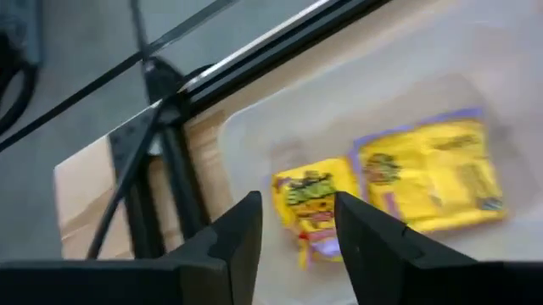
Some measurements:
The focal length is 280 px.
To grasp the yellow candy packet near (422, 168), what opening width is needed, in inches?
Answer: 3.3 inches
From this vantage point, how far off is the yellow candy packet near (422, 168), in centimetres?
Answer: 18.3 centimetres
